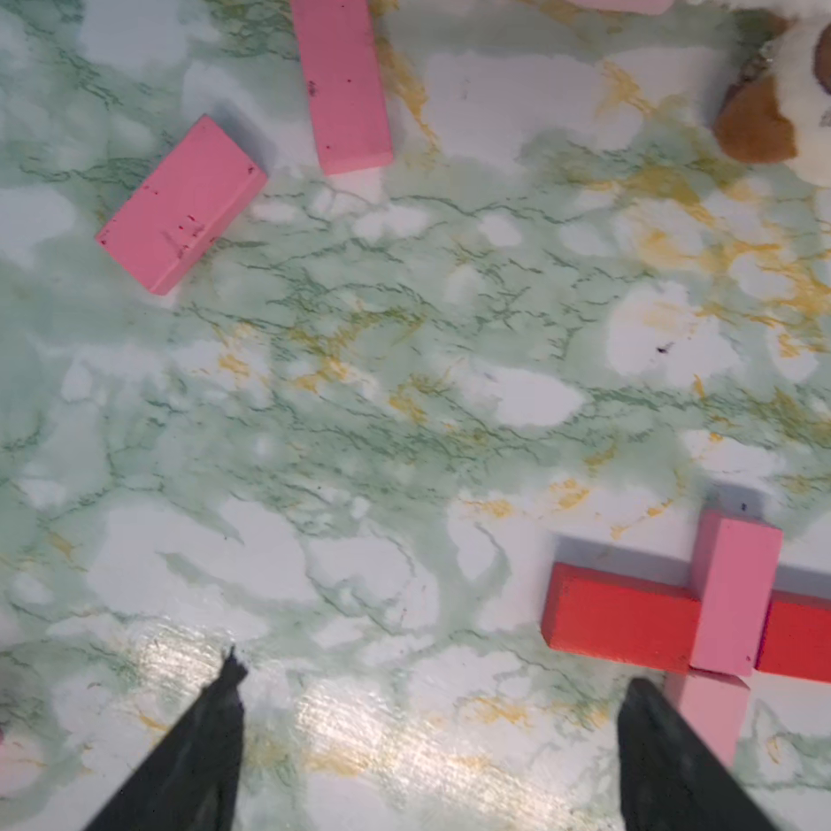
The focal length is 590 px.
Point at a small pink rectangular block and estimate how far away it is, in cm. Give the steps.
Pixel: (201, 186)
Endpoints: (126, 270), (237, 146)
Apparent size = √((237 - 126)² + (270 - 146)²) = 166 px
Real size ≈ 5.9 cm
Distance = focal length · real size / apparent size = 590 · 5.9 / 166 = 21.0 cm
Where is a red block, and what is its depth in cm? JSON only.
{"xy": [827, 639], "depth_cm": 26.0}
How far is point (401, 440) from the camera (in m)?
0.247
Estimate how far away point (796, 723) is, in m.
0.276
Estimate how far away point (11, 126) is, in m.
0.227
